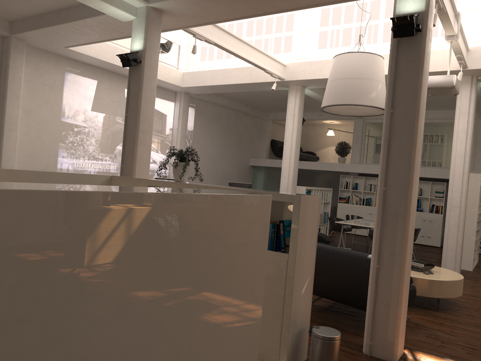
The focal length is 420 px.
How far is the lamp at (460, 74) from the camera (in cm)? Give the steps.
Edges: (462, 65), (458, 80)
True size ≈ 34.4 cm
Apparent size = √((462 − 458)² + (80 − 65)²) = 16 px
Distance = focal length × true size ÷ apparent size = 420 × 34.4 ÷ 16 = 903.0 cm
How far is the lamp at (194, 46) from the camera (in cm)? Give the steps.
Edges: (195, 37), (193, 54)
True size ≈ 37.6 cm
Apparent size = √((195 − 193)² + (54 − 37)²) = 17 px
Distance = focal length × true size ÷ apparent size = 420 × 37.6 ÷ 17 = 928.9 cm
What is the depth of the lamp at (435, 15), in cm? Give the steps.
Edges: (437, 2), (433, 27)
True size ≈ 38.5 cm
Apparent size = √((437 − 433)² + (27 − 2)²) = 25 px
Distance = focal length × true size ÷ apparent size = 420 × 38.5 ÷ 25 = 646.8 cm
